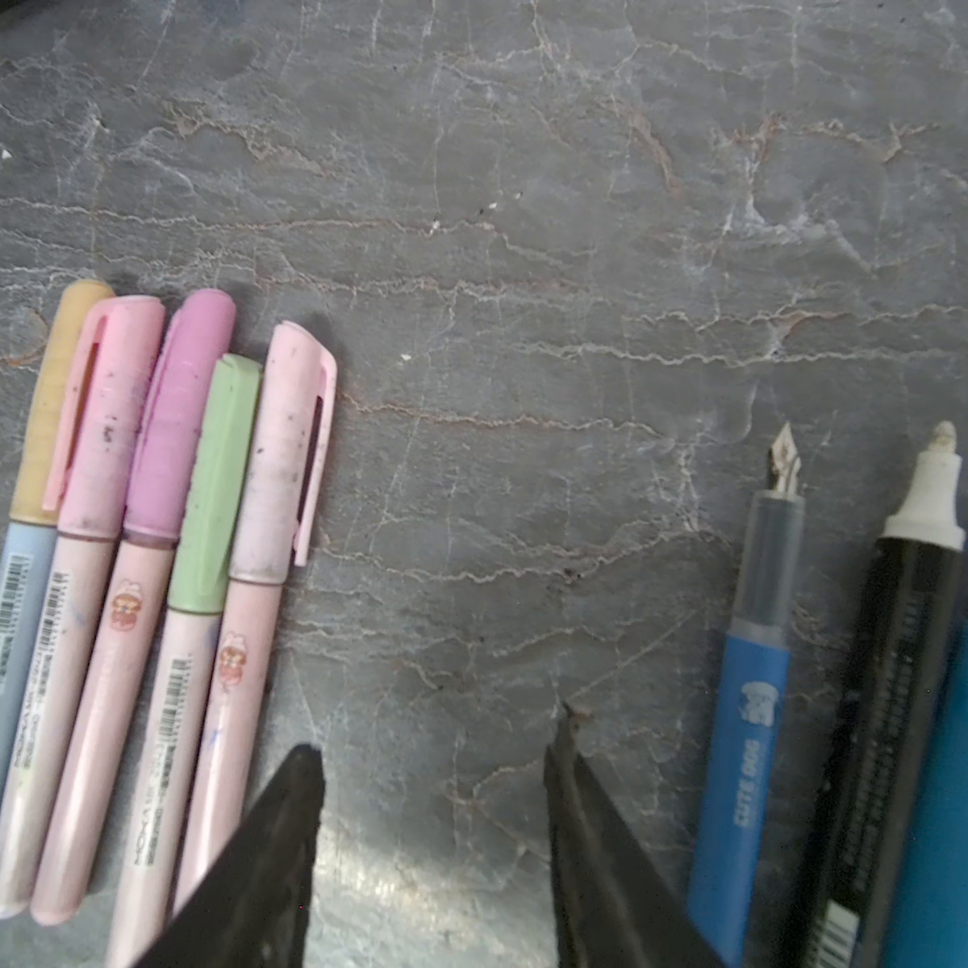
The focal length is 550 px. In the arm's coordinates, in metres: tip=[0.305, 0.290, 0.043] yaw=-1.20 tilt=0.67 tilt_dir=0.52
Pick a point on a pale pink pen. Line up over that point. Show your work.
Pale pink pen: pixel (200, 331)
Going straight down, the gripper lands at: (439, 733)
Offset right in the image ≈ -0.059 m
Offset up in the image ≈ 0.089 m
Image right, in the arm's axes = (cos(yaw), sin(yaw)) = (cos(-1.20), sin(-1.20)) = (0.362, -0.932)
Image up, in the arm's axes = (-sin(yaw), cos(yaw)) = (0.932, 0.362)
Move = offset right × image right + offset up × image up = -0.059 × (0.362, -0.932) + 0.089 × (0.932, 0.362) = (0.062, 0.087) m
New position = tip + move = (0.305, 0.290) + (0.062, 0.087) = (0.367, 0.377) m
Distance to move = √(0.062² + 0.087²) = 0.107 m
Lined up already (within 0.02 m)? 0.107 ≥ 0.02, so no
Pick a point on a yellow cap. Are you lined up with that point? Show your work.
Yellow cap: pixel (87, 290)
Going straight down, the gripper lands at: (439, 733)
Offset right in the image ≈ -0.089 m
Offset up in the image ≈ 0.100 m
Image right, in the arm's axes = (cos(yaw), sin(yaw)) = (cos(-1.20), sin(-1.20)) = (0.362, -0.932)
Image up, in the arm's axes = (-sin(yaw), cos(yaw)) = (0.932, 0.362)
Move = offset right × image right + offset up × image up = -0.089 × (0.362, -0.932) + 0.100 × (0.932, 0.362) = (0.061, 0.119) m
New position = tip + move = (0.305, 0.290) + (0.061, 0.119) = (0.366, 0.409) m
Distance to move = √(0.061² + 0.119²) = 0.134 m
Lined up (within 0.02 m)? 0.134 ≥ 0.02, so no
